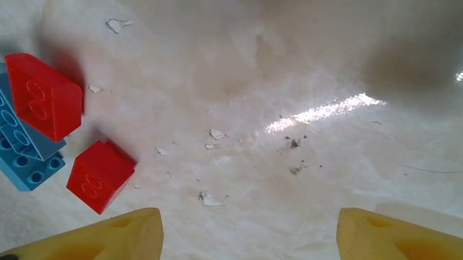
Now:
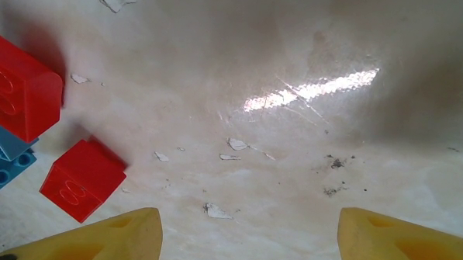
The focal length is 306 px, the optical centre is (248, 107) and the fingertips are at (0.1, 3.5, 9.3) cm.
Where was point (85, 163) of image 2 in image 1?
[101, 159]
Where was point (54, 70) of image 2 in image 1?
[75, 82]
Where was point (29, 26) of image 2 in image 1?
[57, 49]
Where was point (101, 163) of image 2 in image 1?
[114, 159]
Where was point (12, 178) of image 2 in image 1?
[45, 178]
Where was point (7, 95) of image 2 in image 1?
[40, 103]
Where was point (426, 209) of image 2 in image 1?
[371, 179]
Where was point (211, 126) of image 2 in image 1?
[195, 120]
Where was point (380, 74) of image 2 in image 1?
[309, 64]
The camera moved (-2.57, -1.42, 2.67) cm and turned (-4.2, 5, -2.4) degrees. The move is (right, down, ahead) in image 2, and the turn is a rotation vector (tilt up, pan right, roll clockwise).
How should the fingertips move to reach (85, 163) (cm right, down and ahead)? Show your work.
In image 1: (101, 159)
Lens distortion: small
Corrected for the turn = (101, 159) rotated by (4.2, -5, 2.4) degrees = (66, 131)
Shift in y = 131 − 163 = -32 px
Pixels from centre = 131 − 107 = 24 px
Depth = (focal length × move down − pixels from centre × move ahead) ÷ shift = (306 × (-1.42) − 24 × 2.67) ÷ (-32) = (-434.52 − 64.08) ÷ (-32) = -498.6 ÷ (-32) = 15.6 cm
Right of the camera = (x − centre x) × depth ÷ focal length = (85 − 248) × 15.6 ÷ 306 = -8.3 cm
Down from the camera = (y − centre y) × depth ÷ focal length = (163 − 107) × 15.6 ÷ 306 = 2.9 cm
From the fingertips = (right, down, depth) − fingertips = (-8.3, 2.9, 15.6) − (0.1, 3.5, 9.3) = (-8.4, -0.6, 6.3) cm
Between the fingers? no
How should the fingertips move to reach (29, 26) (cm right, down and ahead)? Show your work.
In image 1: (57, 49)
Lens distortion: small
Corrected for the turn = (57, 49) rotated by (4.2, -5, 2.4) degrees = (17, 12)
Shift in y = 12 − 26 = -14 px
Pixels from centre = 12 − 107 = -95 px
Depth = (focal length × move down − pixels from centre × move ahead) ÷ shift = (306 × (-1.42) − (-95) × 2.67) ÷ (-14) = (-434.52 − (-253.65)) ÷ (-14) = -180.87 ÷ (-14) = 12.9 cm
Right of the camera ≈ -9.4 cm
Down from the camera ≈ -3.5 cm
From the fingertips = (right, down, depth) − fingertips = (-9.4, -3.5, 12.9) − (0.1, 3.5, 9.3) = (-9.5, -7.0, 3.6) cm
Between the fingers? no
